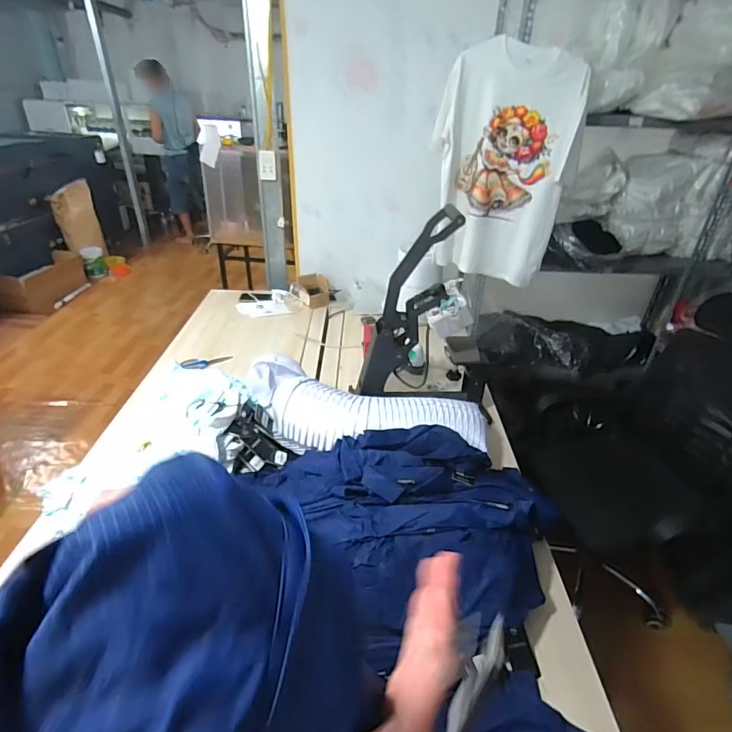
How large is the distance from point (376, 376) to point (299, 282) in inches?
36.92

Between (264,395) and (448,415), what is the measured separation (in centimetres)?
56.0

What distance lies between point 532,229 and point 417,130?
0.665 m

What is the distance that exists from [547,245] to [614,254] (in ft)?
0.858

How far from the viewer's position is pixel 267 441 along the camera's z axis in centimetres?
117.2

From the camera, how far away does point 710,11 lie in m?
1.366

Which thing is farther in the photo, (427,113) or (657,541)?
(427,113)

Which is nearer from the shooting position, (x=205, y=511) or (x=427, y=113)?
(x=205, y=511)

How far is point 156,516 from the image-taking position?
0.545ft

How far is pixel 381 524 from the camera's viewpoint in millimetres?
868

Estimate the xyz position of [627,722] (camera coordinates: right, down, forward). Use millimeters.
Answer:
(854, 1166, 1456)

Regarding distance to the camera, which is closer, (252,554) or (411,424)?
(252,554)

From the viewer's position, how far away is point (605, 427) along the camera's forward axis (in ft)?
7.068

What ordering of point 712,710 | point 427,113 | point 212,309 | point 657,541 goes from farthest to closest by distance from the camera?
point 212,309
point 427,113
point 657,541
point 712,710

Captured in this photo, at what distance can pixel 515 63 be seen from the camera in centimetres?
136.2

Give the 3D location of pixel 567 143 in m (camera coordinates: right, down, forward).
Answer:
(0.627, -0.690, 1.381)

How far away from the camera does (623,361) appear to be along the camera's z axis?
1.944 m

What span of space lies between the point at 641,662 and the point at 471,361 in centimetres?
122.0

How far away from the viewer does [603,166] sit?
5.369 feet

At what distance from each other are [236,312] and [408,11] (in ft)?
4.299

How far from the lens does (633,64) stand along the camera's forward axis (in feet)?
4.594

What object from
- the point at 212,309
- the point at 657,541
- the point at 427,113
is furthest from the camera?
the point at 212,309

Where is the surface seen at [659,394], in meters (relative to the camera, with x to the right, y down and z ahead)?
(1.066, 0.104, 1.615)
